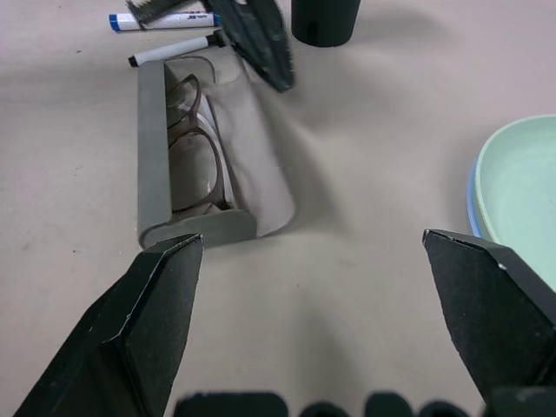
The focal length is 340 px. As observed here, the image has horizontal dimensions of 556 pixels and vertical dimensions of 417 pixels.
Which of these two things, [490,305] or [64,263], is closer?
[490,305]

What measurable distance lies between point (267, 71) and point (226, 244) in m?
0.107

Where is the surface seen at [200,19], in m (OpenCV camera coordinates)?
(-0.065, -0.166, 0.298)

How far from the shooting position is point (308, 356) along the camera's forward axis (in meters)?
0.142

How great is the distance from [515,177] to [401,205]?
68 millimetres

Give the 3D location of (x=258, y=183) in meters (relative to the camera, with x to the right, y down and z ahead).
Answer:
(-0.009, -0.014, 0.199)

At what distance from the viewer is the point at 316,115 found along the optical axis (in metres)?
0.238

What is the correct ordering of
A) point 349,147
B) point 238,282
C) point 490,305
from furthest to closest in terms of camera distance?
point 349,147 > point 238,282 > point 490,305

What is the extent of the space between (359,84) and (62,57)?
244 millimetres

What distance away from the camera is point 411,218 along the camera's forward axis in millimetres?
189

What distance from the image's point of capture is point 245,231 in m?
0.169

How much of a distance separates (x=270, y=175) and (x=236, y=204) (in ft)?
0.098

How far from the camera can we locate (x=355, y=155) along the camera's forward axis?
21.6 cm

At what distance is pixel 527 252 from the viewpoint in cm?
17.4

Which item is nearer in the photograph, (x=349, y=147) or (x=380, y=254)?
(x=380, y=254)

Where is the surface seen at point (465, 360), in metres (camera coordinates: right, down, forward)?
(0.046, 0.037, 0.082)

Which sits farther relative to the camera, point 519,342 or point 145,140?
point 145,140

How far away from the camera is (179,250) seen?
0.085 metres

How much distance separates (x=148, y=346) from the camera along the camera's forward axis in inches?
2.61

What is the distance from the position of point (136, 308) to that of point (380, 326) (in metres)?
0.118

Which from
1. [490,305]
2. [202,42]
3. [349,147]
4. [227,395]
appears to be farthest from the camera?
[202,42]

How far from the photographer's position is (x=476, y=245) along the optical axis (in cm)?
7.9

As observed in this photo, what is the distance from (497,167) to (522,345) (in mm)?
154
